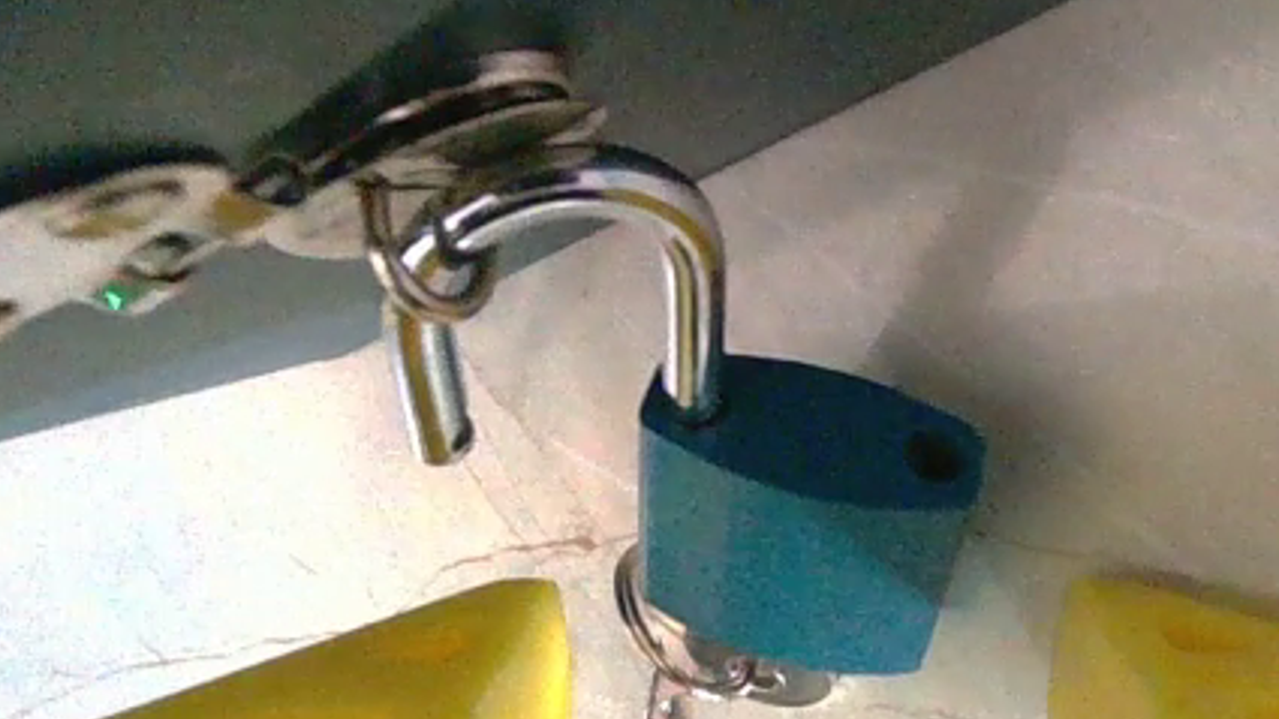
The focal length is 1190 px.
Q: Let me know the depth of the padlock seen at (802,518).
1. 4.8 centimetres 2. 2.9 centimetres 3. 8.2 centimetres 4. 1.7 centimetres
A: 3
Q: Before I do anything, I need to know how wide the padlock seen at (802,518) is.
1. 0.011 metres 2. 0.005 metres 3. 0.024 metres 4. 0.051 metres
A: 3
